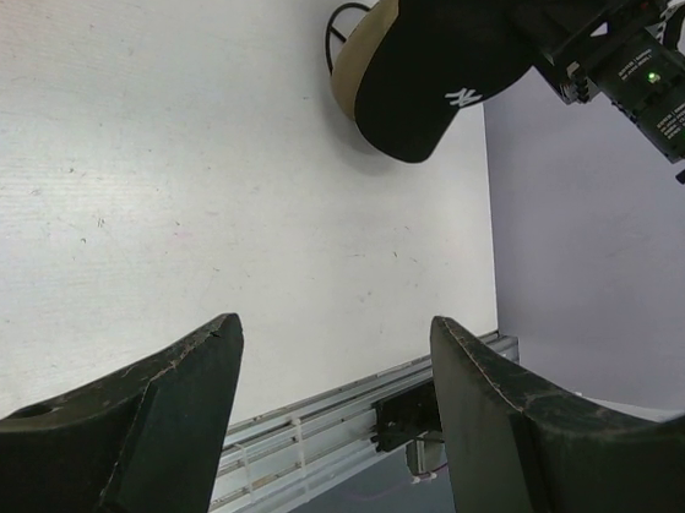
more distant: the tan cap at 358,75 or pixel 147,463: the tan cap at 358,75
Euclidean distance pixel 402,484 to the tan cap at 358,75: 53.6 centimeters
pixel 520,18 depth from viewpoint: 44.2 centimeters
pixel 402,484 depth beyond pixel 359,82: 12.6 centimeters
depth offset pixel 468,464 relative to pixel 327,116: -48.5 centimeters
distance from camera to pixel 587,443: 4.8 centimeters
